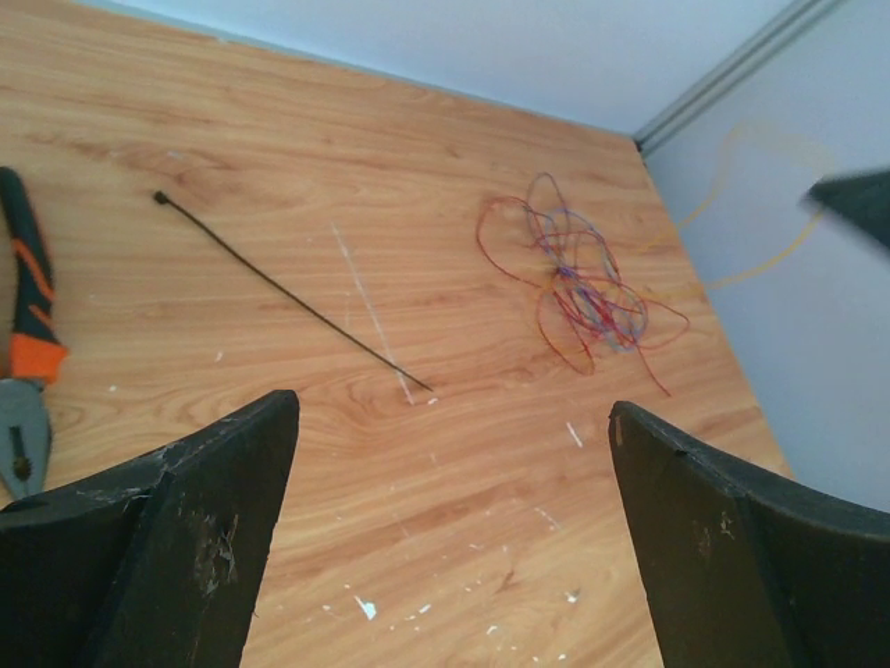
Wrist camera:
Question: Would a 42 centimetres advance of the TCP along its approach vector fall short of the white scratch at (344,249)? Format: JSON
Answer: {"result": false}

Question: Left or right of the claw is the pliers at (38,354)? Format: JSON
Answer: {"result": "left"}

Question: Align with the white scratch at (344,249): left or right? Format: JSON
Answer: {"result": "left"}

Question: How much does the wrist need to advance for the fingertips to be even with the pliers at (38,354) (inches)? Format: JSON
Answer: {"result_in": 3.6}

